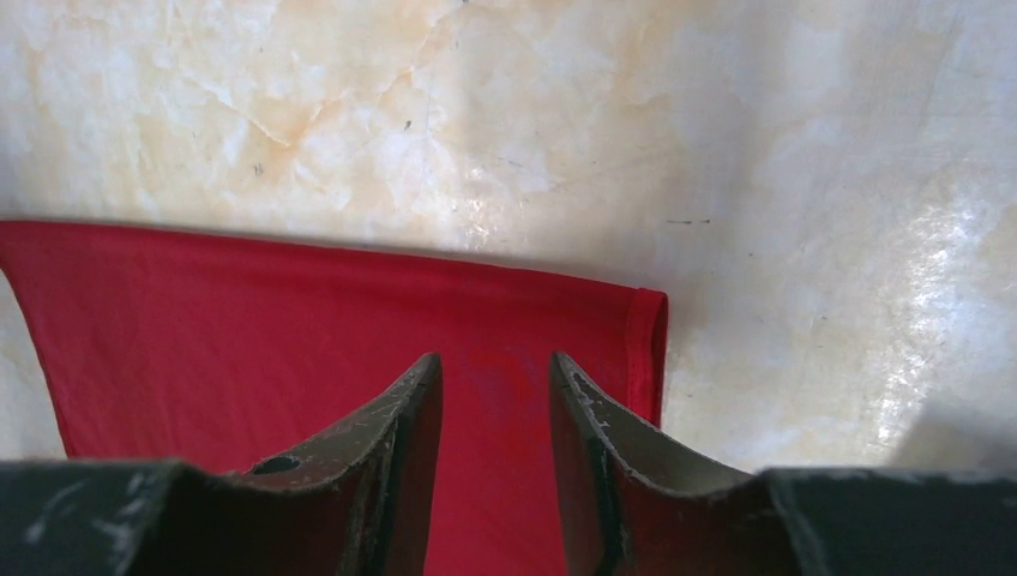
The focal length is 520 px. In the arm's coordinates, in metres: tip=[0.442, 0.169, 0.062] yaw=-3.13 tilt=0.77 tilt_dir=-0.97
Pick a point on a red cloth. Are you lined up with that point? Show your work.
Red cloth: pixel (221, 341)
Spot straight below the gripper: (551, 324)
Error right in the image ≈ -0.196 m
Error up in the image ≈ -0.042 m
Image right, in the arm's axes = (cos(yaw), sin(yaw)) = (cos(-3.13), sin(-3.13)) = (-1.000, -0.012)
Image up, in the arm's axes = (-sin(yaw), cos(yaw)) = (0.012, -1.000)
Move = error right × image right + error up × image up = -0.196 × (-1.000, -0.012) + (-0.042) × (0.012, -1.000) = (0.195, 0.044) m
New position = tip + move = (0.442, 0.169) + (0.195, 0.044) = (0.637, 0.213) m
Length of the move = √(0.195² + 0.044²) = 0.200 m
Lined up (within 0.02 m)? 0.200 ≥ 0.02, so no
